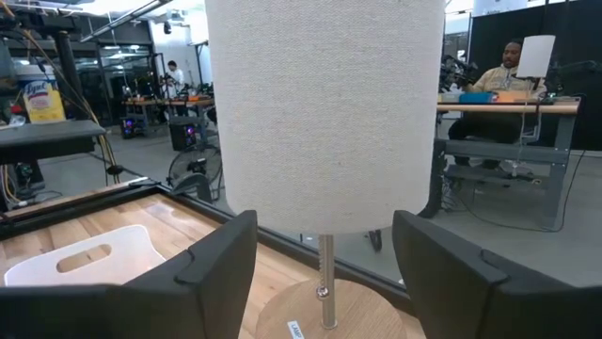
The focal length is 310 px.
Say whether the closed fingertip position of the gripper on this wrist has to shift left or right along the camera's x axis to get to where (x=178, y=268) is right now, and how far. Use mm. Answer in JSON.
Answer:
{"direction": "left", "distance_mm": 36}

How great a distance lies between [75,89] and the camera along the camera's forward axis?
1.098 m

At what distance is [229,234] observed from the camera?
3.22 inches

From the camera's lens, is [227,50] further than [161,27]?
No

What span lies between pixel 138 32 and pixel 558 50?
5.132m

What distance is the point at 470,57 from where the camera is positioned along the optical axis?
2708 millimetres

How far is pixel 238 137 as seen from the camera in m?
0.194

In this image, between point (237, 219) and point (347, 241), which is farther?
point (347, 241)

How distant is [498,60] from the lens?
2.598m

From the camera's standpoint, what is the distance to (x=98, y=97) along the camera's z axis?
4.436 meters

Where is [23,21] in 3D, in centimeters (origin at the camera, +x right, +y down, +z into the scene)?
(-93.5, -50.5, 102.1)

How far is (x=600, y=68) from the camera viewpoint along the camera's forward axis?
2167 millimetres

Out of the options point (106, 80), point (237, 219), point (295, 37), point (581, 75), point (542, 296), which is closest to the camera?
point (542, 296)

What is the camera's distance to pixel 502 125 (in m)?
2.041

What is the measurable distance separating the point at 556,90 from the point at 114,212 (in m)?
2.561

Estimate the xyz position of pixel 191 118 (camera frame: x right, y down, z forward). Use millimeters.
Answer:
(-1469, -708, 4088)

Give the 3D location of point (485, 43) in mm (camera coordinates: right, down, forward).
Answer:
(1614, -1106, 2626)

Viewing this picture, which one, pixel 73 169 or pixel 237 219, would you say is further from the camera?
pixel 73 169

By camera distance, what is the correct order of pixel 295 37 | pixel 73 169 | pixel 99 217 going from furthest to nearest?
pixel 73 169, pixel 99 217, pixel 295 37

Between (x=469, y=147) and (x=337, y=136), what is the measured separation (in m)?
2.108

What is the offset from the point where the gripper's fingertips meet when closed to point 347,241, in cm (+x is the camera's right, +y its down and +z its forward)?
(28.9, 43.2, 183.5)

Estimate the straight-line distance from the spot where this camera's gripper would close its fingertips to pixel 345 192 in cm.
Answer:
8.1

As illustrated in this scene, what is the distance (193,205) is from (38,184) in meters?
3.693

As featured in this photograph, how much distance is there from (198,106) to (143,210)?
3.799 meters

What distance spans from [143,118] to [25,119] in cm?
381.9

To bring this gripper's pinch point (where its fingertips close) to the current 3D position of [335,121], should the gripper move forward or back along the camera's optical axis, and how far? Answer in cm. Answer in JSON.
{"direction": "forward", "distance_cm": 7.0}

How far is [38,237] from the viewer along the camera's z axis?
55.0 cm
